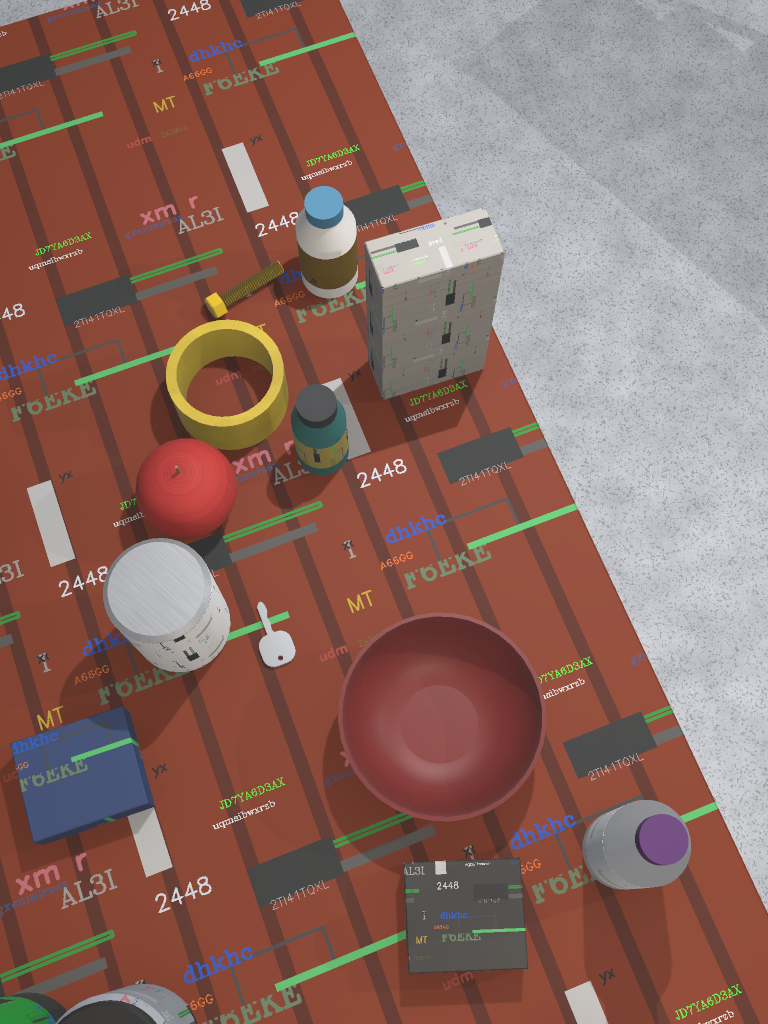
Would you mind estimating how wide the bottle at pixel (327, 244) is?
4.7 cm.
Width across the can, please.
7.1 cm.
What does the box at pixel (81, 775) measure across?
8.7 cm.
Depth reading at the bottle at pixel (327, 244)?
90.7 cm.
